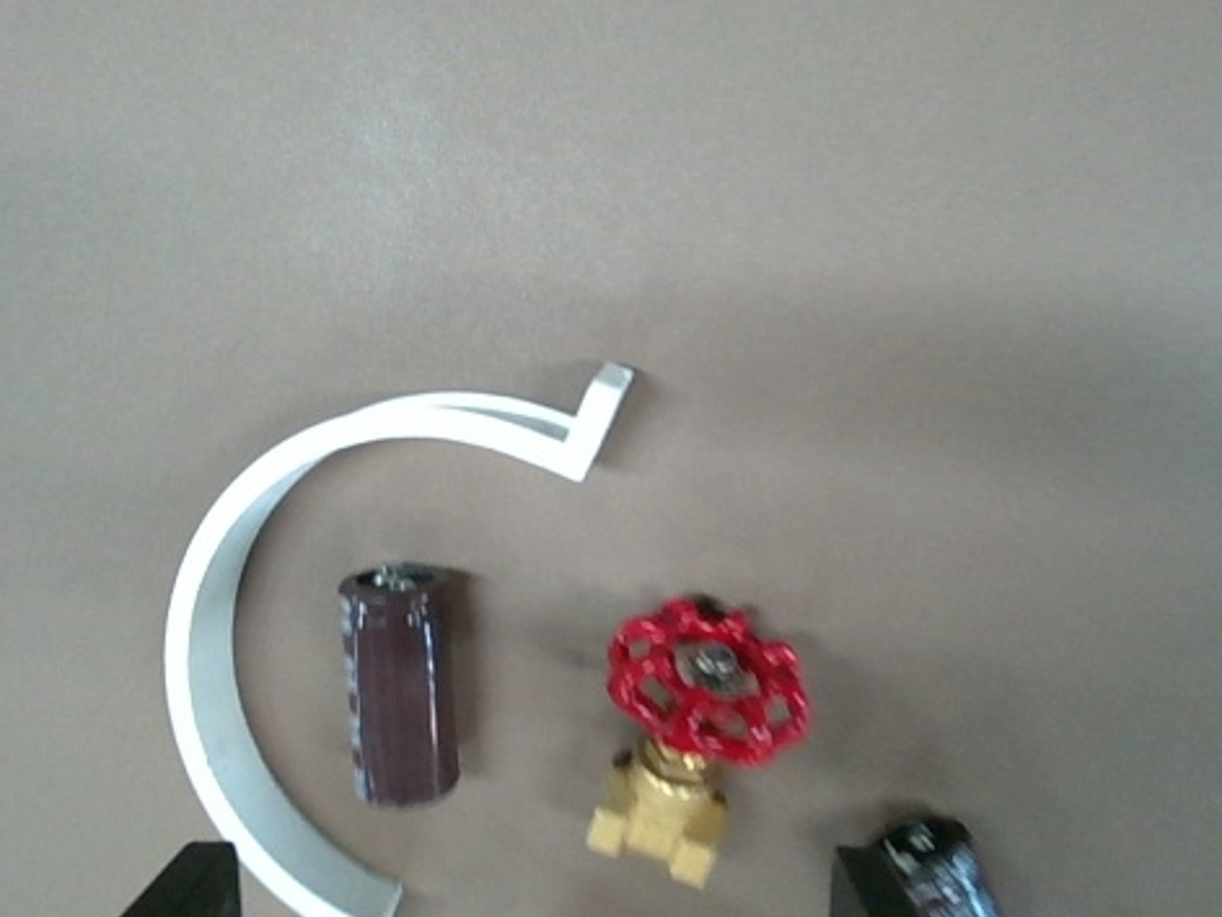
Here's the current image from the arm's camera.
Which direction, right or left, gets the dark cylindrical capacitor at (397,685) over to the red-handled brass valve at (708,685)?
Right.
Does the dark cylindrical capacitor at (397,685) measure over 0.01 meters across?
Yes.
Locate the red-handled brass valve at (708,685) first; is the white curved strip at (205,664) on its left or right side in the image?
Left.
